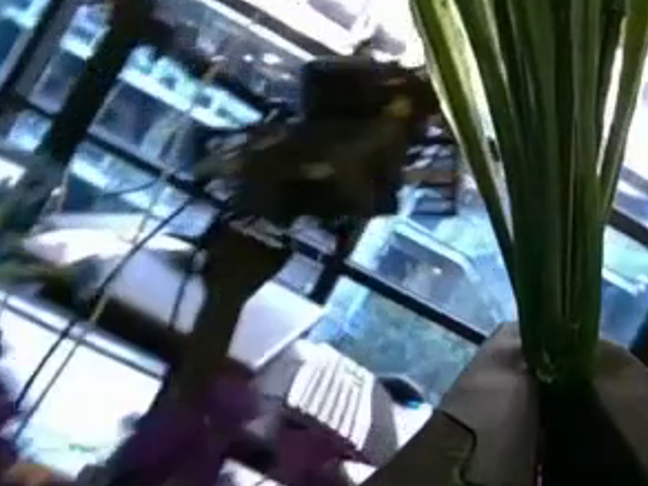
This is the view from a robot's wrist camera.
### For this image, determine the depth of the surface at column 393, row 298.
3.39 m

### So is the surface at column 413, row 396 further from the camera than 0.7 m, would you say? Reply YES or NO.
YES

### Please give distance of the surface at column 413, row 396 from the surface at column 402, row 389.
0.04 m

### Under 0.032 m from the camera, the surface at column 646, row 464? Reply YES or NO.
NO

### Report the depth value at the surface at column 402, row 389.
1.61 m

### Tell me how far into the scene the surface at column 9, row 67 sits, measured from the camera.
3.19 m

